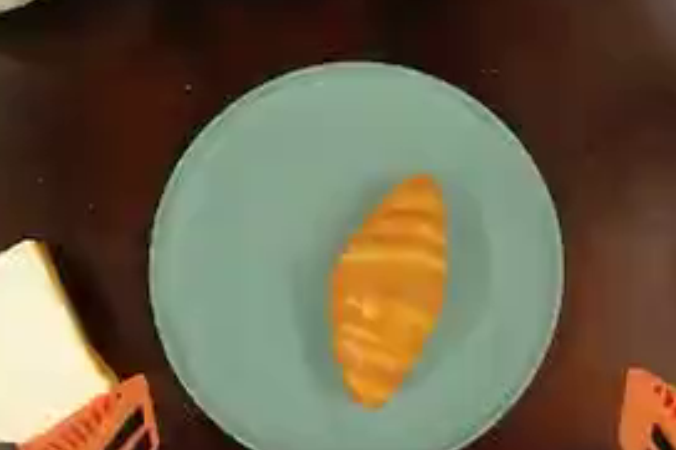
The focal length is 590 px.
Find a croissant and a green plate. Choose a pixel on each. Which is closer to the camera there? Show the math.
Croissant: pixel (388, 282), depth ≈ 33.9 cm
Green plate: pixel (272, 187), depth ≈ 37.9 cm
Comparison: 33.9 < 37.9
Closer to the camera: croissant
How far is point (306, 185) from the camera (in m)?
0.381
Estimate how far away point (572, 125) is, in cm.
39.2
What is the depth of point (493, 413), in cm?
36.7
